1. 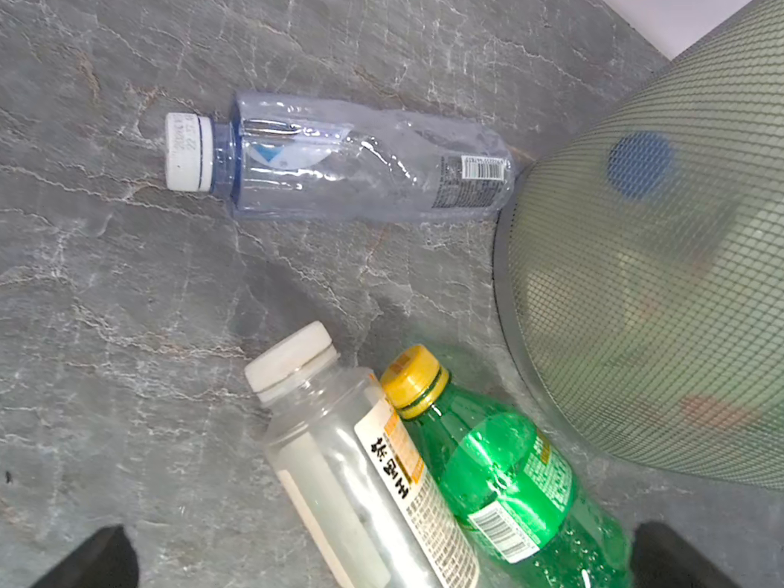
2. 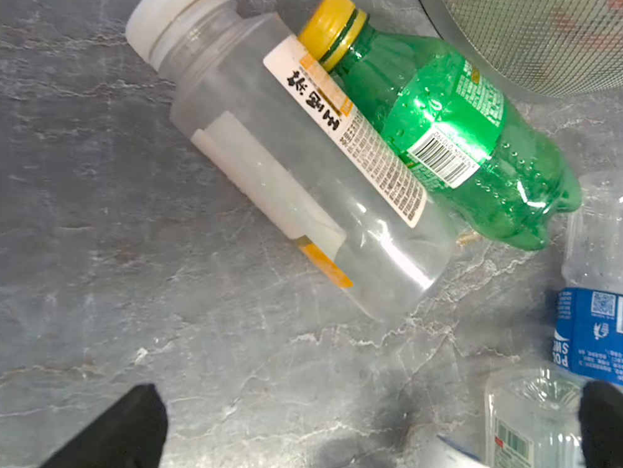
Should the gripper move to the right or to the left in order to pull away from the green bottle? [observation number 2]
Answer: left
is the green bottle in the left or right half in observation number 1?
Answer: right
